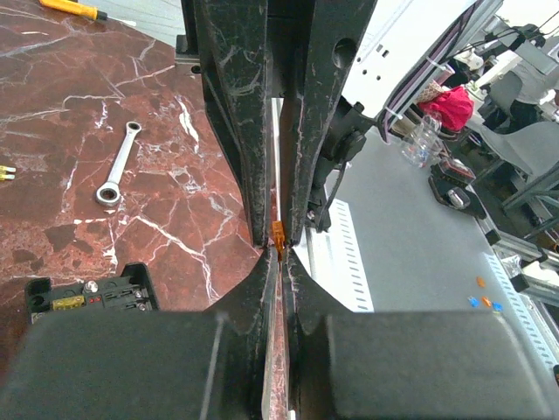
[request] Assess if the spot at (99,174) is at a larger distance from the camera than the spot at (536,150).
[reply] no
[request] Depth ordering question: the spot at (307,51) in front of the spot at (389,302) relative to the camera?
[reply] yes
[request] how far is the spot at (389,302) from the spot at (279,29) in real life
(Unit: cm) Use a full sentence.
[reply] The spot at (279,29) and the spot at (389,302) are 40.1 centimeters apart.
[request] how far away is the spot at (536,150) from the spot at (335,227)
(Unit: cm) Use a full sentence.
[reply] The direct distance between the spot at (335,227) and the spot at (536,150) works out to 189.4 centimeters.
